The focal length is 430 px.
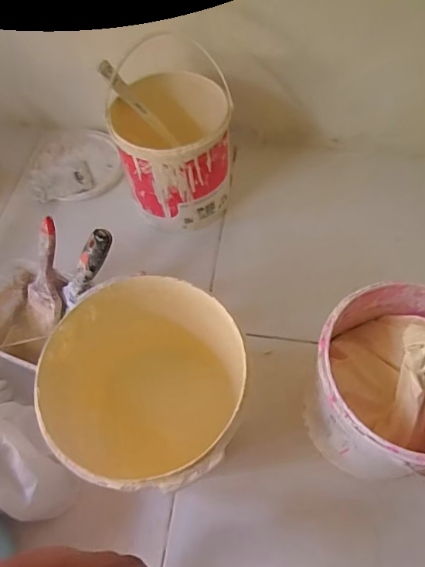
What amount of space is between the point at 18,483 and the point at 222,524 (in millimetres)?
238

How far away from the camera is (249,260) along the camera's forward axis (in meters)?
0.764

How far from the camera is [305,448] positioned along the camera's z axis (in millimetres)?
553

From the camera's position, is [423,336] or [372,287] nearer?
[423,336]

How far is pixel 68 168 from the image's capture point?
2.657 feet

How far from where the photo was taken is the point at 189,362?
57.2 cm

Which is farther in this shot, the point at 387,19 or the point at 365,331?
the point at 387,19

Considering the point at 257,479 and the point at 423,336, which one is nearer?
the point at 423,336

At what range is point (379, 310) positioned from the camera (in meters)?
0.511

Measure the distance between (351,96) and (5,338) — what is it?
0.680m

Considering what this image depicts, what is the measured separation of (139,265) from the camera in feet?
2.280

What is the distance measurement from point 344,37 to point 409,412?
0.560 metres

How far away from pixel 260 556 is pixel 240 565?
0.024 metres

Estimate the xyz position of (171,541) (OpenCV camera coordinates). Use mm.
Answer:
(-50, 310, 519)

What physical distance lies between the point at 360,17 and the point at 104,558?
0.755 metres

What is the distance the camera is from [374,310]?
513 millimetres

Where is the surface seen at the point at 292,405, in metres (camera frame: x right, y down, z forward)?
(0.107, 0.162, 0.576)

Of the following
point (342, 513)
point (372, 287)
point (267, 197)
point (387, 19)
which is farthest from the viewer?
point (267, 197)

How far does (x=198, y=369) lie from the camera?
1.879ft

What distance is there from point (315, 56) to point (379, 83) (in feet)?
0.364

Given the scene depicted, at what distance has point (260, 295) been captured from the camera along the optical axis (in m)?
0.751

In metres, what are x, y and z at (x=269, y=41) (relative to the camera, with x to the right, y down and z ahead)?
(0.092, -0.391, 0.697)

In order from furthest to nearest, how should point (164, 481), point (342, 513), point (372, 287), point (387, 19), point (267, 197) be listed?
1. point (267, 197)
2. point (387, 19)
3. point (342, 513)
4. point (372, 287)
5. point (164, 481)
